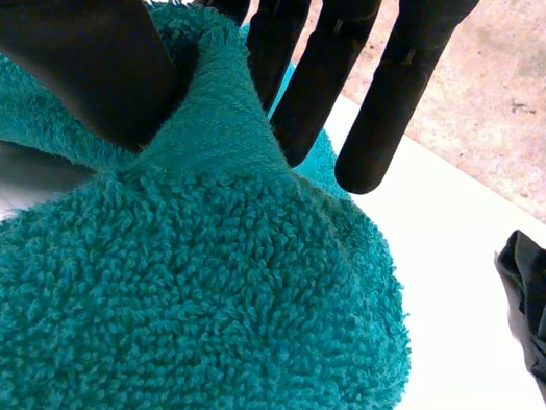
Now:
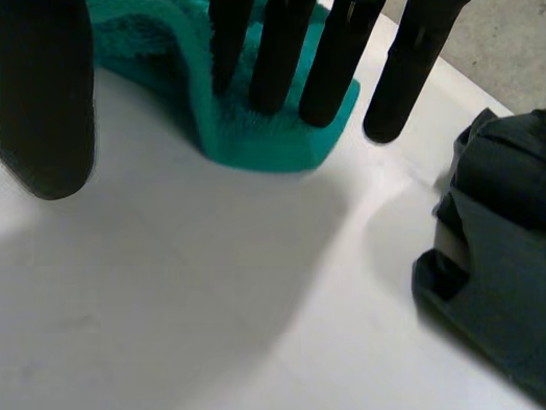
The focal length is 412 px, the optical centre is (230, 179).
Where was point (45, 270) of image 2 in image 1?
out of view
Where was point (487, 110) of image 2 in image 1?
[519, 232]
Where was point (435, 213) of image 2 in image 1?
[528, 370]
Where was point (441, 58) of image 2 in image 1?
[430, 152]
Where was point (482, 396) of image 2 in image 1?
out of view
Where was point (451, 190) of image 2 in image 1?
[541, 347]
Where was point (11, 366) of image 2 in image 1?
out of view
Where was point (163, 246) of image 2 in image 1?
out of view
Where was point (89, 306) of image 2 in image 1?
out of view
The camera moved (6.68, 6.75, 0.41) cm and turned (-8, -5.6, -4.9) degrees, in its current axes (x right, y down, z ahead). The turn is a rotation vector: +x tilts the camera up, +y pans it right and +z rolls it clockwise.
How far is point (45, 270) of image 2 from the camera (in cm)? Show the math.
Match in image 1: out of view, so can't triangulate
Depth by eye ≈ 9.7 cm
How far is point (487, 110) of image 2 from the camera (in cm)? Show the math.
Match in image 1: (519, 232)
Lens distortion: small
With the camera's turn undone = (519, 232) rotated by (8, 5.6, 4.9) degrees = (576, 204)
Disparity in y = 204 - 110 = 94 px
Pixels from centre = 204 - 179 = 25 px
Depth = (focal length * move down - pixels from centre * move ahead) / disparity = (412 * 6.75 - 25 * 0.41) / 94 = (2781 - 10.25) / 94 = 2770.75 / 94 = 29.5 cm
